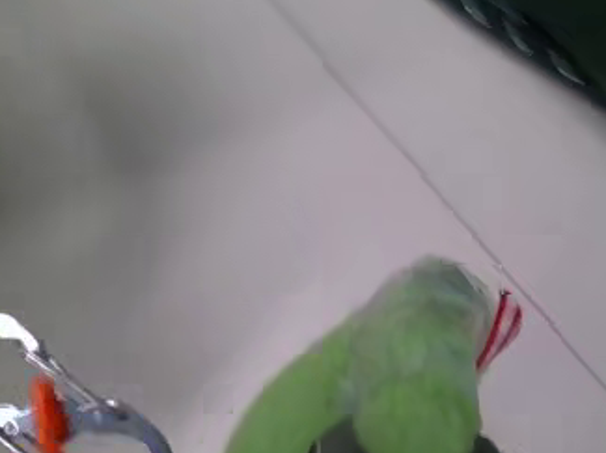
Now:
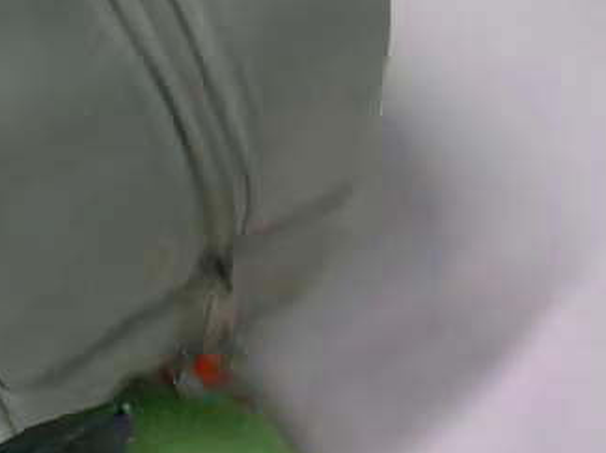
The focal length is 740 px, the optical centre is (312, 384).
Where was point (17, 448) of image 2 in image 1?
on the gripper
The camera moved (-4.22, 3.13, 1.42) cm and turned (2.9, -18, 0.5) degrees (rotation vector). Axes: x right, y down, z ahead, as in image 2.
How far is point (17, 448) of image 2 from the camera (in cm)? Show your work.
Match in image 1: it moves with the camera, so can't triangulate
Depth ≈ 7.7 cm
